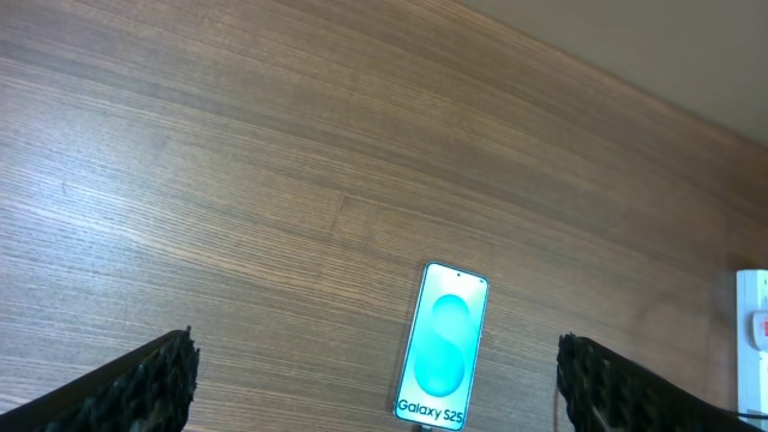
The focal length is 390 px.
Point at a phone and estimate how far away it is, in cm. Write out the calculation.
Location: (447, 328)
Opposite edges: (409, 339), (476, 353)
Apparent size = sqrt((476 - 409)**2 + (353 - 339)**2) = 68 px
Actual size ~ 6.9 cm
Distance from the camera = focal length * actual size / apparent size = 390 * 6.9 / 68 = 39.6 cm
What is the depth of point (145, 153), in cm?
34.0
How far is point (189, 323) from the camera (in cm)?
32.0
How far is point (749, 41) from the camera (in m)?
0.448
